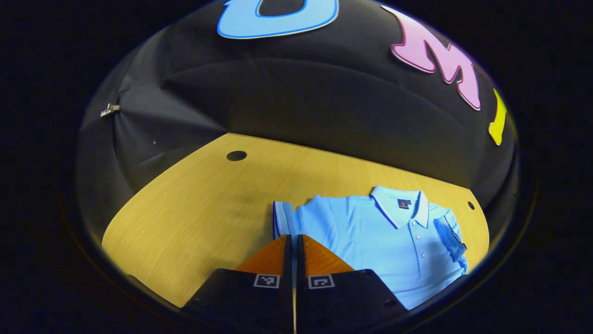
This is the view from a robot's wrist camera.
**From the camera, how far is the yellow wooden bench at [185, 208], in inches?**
About 7.5 in

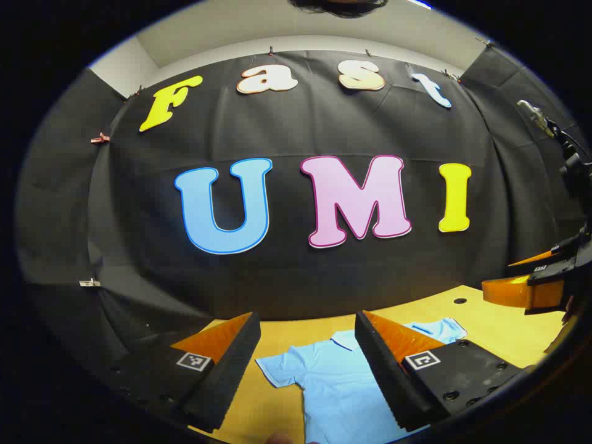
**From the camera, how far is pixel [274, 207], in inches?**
About 23.3 in

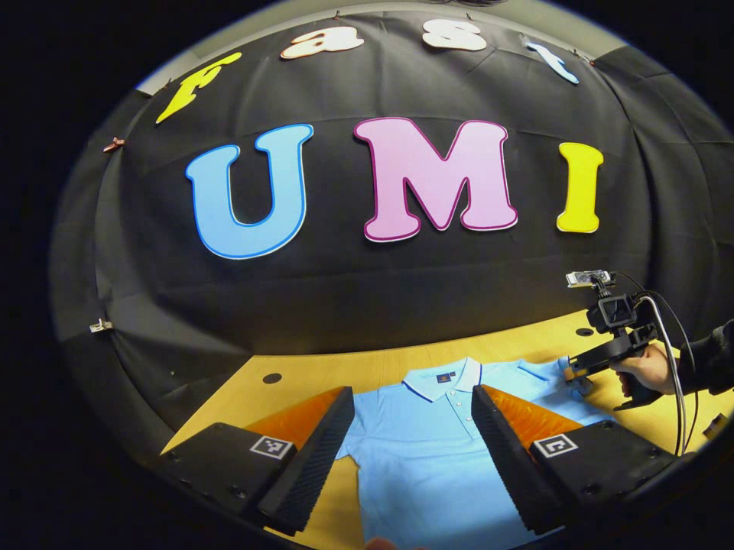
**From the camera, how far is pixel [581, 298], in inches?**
About 21.8 in

